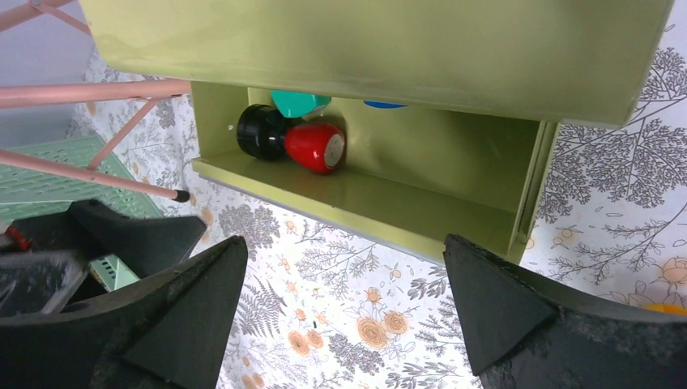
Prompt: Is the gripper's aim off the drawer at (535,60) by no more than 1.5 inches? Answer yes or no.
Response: No

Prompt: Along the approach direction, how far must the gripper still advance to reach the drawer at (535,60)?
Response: The drawer at (535,60) is 0.5 centimeters ahead.

